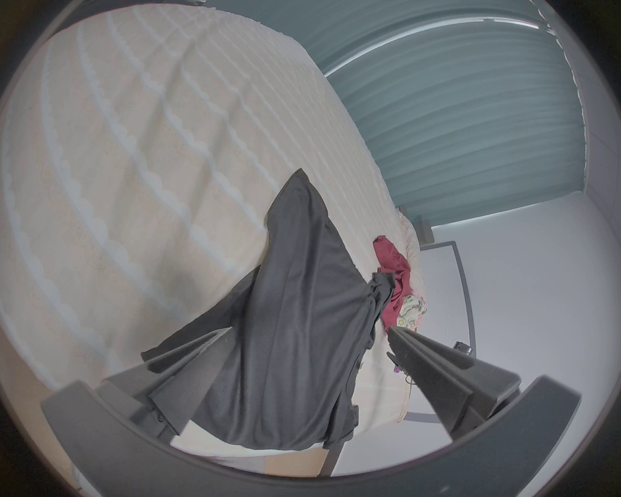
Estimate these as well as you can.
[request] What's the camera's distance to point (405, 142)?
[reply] Roughly 1.142 metres.
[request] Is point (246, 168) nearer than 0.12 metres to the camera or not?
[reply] no
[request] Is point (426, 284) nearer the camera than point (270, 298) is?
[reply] no
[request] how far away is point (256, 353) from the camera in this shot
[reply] Estimated at 0.173 metres.
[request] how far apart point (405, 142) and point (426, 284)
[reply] My estimate is 1.209 metres.
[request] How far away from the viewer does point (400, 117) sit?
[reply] 1.011 metres.
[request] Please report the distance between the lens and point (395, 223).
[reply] 1.082 metres from the camera.
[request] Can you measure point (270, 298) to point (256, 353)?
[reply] Around 0.070 metres, point to point.
